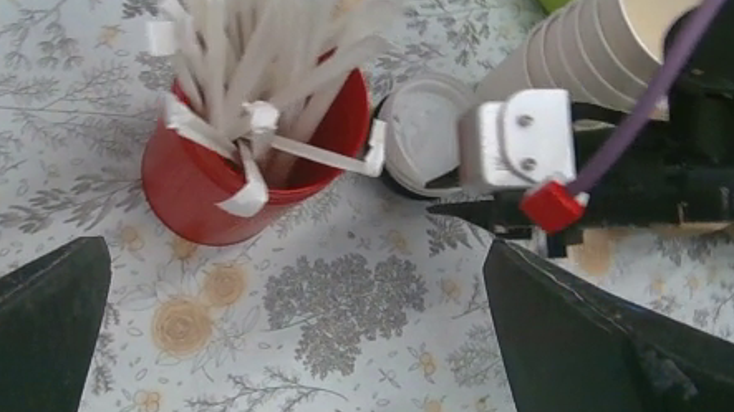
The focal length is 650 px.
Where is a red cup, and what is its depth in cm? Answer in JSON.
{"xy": [186, 179], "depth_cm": 36.2}
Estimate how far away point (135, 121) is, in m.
0.47
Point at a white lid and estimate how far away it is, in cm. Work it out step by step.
Position in the image: (421, 111)
Edges: (412, 190), (434, 73)
Span in the image = √((434 − 412)² + (190 − 73)²) = 119 px
Actual span ≈ 9.3 cm
Depth = focal length × actual span / span in the image = 650 × 9.3 / 119 = 50.8 cm
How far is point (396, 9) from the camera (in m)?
0.29
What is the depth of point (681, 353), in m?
0.08
